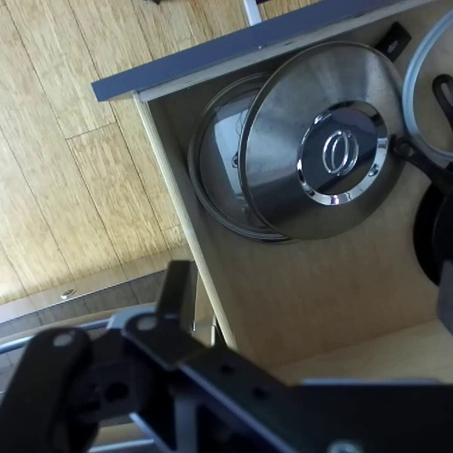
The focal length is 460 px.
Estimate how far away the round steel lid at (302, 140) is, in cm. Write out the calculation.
Real size ≈ 20.5 cm
Endpoints: (241, 140), (391, 140)
Size in the image = 391 - 241 = 150 px
Distance from the camera = focal length × real size / size in the image = 460 × 20.5 / 150 = 62.9 cm
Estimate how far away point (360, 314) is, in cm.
74.6
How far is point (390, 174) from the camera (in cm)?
65.3
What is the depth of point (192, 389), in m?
0.091
